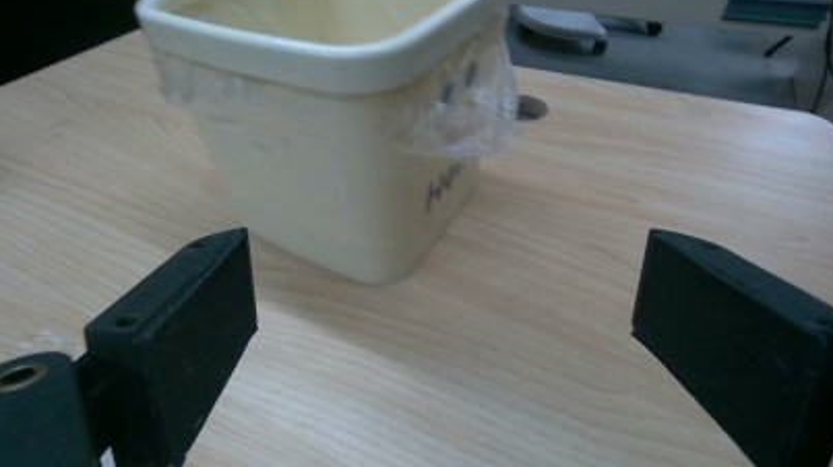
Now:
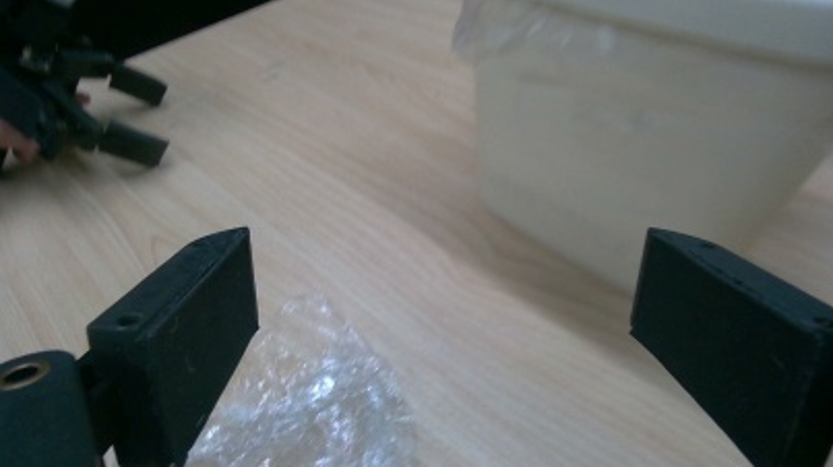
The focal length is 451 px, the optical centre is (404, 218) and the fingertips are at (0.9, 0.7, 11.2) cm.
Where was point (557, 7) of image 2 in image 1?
[205, 65]
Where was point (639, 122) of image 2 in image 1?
[289, 145]
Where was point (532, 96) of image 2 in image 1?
[224, 132]
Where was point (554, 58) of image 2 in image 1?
[218, 102]
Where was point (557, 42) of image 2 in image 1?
[215, 90]
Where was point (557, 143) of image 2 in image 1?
[255, 167]
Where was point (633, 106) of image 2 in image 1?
[279, 133]
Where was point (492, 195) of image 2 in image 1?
[244, 216]
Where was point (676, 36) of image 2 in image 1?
[272, 81]
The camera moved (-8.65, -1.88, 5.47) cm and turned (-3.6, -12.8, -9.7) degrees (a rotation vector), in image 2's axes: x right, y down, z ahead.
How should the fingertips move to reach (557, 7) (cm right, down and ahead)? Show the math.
Match in image 1: (205, 65)
Lens distortion: small
With the camera's turn undone = (205, 65) rotated by (3.6, 12.8, 9.7) degrees = (342, 21)
Parallax in x = 342 - 557 = -215 px
Pixels from centre = 342 - 404 = -62 px
Depth = (focal length * move right - pixels from centre * move ahead) / parallax = (451 * (-8.65) - (-62) * 5.47) / (-215) = (-3901.15 - (-339.14)) / (-215) = -3562.01 / (-215) = 16.6 cm
Right of the camera: about 5.7 cm
Down from the camera: about -7.9 cm
Offset = (right, down, depth) - fingertips = (5.7, -7.9, 16.6) - (0.9, 0.7, 11.2) = (4.8, -8.6, 5.4) cm
Is that point where the fingertips would close? no
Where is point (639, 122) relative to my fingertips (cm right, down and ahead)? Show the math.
Match in image 1: (289, 145)
Lens distortion: small
With the camera's turn undone = (289, 145) rotated by (3.6, 12.8, 9.7) degrees = (407, 108)
Parallax in x = 407 - 639 = -232 px
Pixels from centre = 407 - 404 = 3 px
Depth = (focal length * move right - pixels from centre * move ahead) / parallax = (451 * (-8.65) - 3 * 5.47) / (-232) = (-3901.15 - 16.41) / (-232) = -3917.56 / (-232) = 16.9 cm
Right of the camera = (x - centre x) * depth / focal length = (639 - 404) * 16.9 / 451 = 8.8 cm
Down from the camera = (y - centre y) * depth / focal length = (122 - 218) * 16.9 / 451 = -3.6 cm
Offset = (right, down, depth) - fingertips = (8.8, -3.6, 16.9) - (0.9, 0.7, 11.2) = (7.9, -4.3, 5.7) cm
Is that point where the fingertips would close? no
